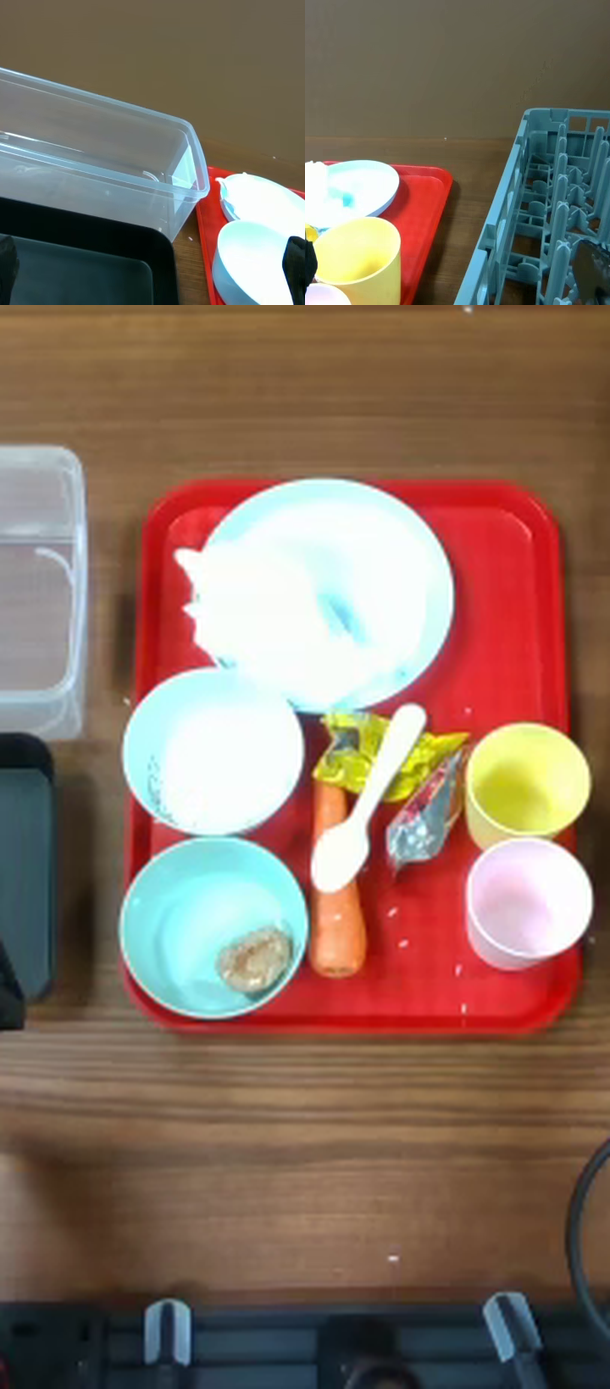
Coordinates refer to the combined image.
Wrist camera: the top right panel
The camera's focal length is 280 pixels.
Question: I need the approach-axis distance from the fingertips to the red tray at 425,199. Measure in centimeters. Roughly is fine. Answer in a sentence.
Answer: Moving straight along its axis, the tool tip reaches the level of the red tray at 425,199 after 29 centimetres.

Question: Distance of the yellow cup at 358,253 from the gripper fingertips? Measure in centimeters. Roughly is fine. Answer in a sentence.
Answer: Right now, the yellow cup at 358,253 is 21 centimetres from the gripper tips.

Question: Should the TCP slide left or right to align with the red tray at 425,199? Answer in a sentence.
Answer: For alignment with the red tray at 425,199, the direction of travel is left.

